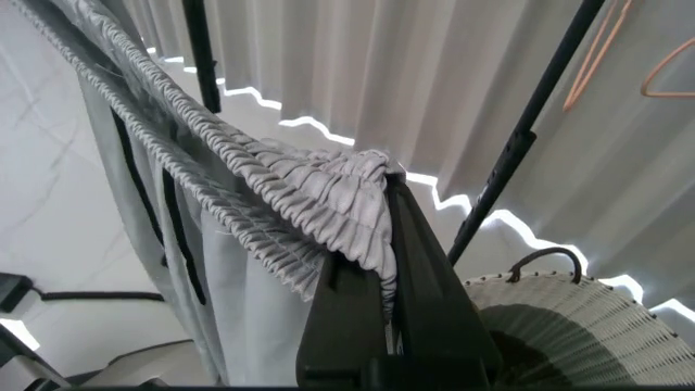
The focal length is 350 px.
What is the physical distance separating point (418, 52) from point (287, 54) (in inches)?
22.93

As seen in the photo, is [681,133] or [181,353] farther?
[681,133]

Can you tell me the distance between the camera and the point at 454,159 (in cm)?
135.1

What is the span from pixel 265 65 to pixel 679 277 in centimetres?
179.1

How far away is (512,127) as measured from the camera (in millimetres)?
1173

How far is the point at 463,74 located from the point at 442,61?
3.26 inches

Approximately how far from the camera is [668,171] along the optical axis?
1.003 metres

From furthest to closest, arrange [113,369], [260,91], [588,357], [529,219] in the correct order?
[260,91], [529,219], [588,357], [113,369]

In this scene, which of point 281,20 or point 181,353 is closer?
point 181,353

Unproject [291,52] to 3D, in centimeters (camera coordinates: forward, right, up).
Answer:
(149.4, -22.6, 61.4)

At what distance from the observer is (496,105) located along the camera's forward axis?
3.824 ft

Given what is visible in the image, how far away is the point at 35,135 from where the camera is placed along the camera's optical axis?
1.512 m

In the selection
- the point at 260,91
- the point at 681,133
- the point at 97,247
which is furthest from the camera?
the point at 260,91

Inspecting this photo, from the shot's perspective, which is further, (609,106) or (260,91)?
(260,91)

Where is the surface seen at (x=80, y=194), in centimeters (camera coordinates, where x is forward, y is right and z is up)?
(130.8, -99.2, 0.5)

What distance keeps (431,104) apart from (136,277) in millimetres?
1169

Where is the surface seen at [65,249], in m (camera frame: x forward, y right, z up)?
(1.146, -0.920, -0.175)

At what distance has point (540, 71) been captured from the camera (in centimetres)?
103.8

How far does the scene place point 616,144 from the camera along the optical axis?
1.040 meters

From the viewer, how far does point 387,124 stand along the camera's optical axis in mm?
1492

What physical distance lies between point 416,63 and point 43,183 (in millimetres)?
1472

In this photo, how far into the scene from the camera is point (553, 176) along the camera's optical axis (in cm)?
120.4

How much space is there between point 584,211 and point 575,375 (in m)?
0.606
